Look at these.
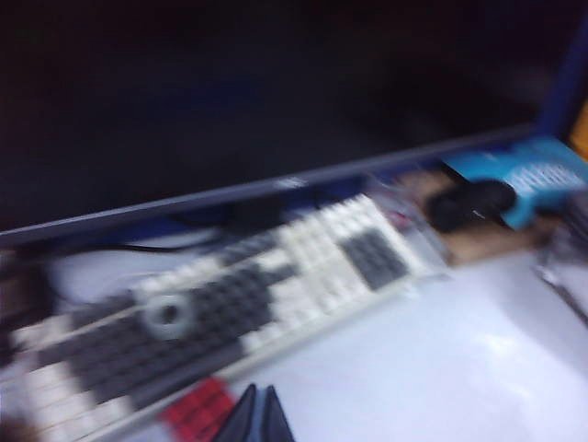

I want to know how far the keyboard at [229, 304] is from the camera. 46.8 centimeters or so.
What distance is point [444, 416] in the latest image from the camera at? Somewhere near 42.3 centimeters.
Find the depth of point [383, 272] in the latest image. 49.1 centimeters.
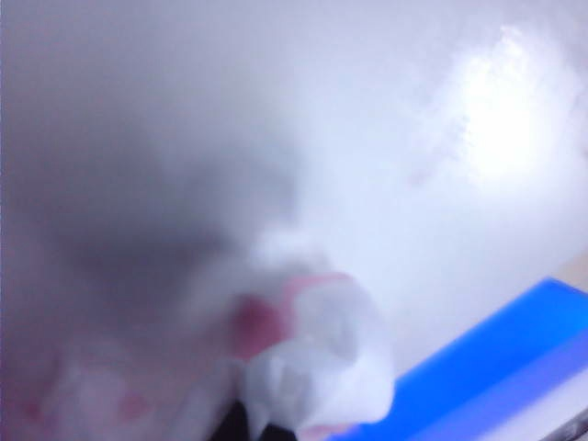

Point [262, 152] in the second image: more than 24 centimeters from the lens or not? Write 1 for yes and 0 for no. 0
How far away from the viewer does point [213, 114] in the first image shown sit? 33.4 centimeters.
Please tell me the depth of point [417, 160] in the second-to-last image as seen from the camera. 45.4 centimeters or so.
